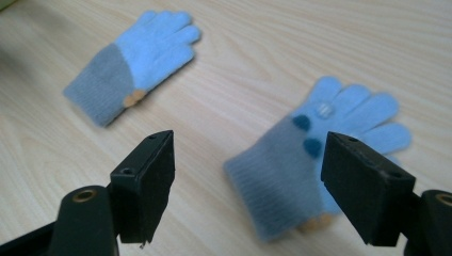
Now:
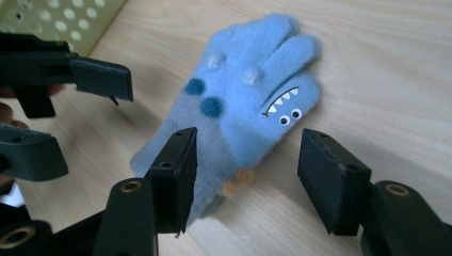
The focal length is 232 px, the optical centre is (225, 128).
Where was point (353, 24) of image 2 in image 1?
[222, 24]
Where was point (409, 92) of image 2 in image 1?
[239, 63]
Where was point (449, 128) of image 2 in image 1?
[251, 82]
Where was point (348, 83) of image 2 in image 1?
[211, 56]
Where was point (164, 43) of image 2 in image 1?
[94, 12]
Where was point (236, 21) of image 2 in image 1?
[153, 9]
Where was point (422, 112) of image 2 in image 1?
[242, 74]
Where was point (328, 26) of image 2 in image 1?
[209, 23]
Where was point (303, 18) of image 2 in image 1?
[196, 16]
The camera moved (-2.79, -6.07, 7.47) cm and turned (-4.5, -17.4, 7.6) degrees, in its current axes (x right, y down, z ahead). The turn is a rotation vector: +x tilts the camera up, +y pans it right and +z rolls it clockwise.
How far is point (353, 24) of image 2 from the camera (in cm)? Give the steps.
Match in image 1: (222, 24)
Lens distortion: small
Without the rotation = (222, 24) rotated by (4.5, 17.4, -7.6) degrees = (279, -6)
Parallax in x = 279 − 353 = -74 px
Pixels from centre = 279 − 225 = 54 px
Depth = (focal length × move right − pixels from centre × move ahead) / parallax = (232 × (-2.79) − 54 × 7.47) / (-74) = (-647.28 − 403.38) / (-74) = -1050.66 / (-74) = 14.2 cm
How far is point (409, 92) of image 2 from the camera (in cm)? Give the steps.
Match in image 1: (239, 63)
Lens distortion: small
Without the rotation = (239, 63) rotated by (4.5, 17.4, -7.6) degrees = (303, 32)
Parallax in x = 303 − 409 = -106 px
Pixels from centre = 303 − 225 = 78 px
Depth = (focal length × move right − pixels from centre × move ahead) / parallax = (232 × (-2.79) − 78 × 7.47) / (-106) = (-647.28 − 582.66) / (-106) = -1229.94 / (-106) = 11.6 cm
